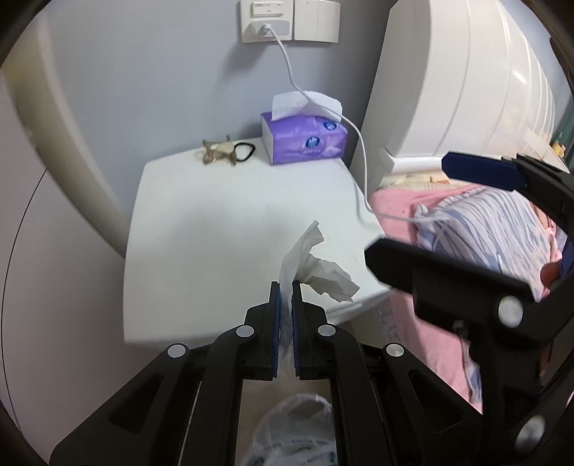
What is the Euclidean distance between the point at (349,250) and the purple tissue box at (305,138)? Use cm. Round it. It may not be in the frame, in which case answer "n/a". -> 19cm
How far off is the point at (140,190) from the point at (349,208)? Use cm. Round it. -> 36cm
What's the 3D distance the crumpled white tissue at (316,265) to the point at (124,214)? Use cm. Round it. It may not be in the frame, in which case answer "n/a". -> 52cm
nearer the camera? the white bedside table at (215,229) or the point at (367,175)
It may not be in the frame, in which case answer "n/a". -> the white bedside table at (215,229)
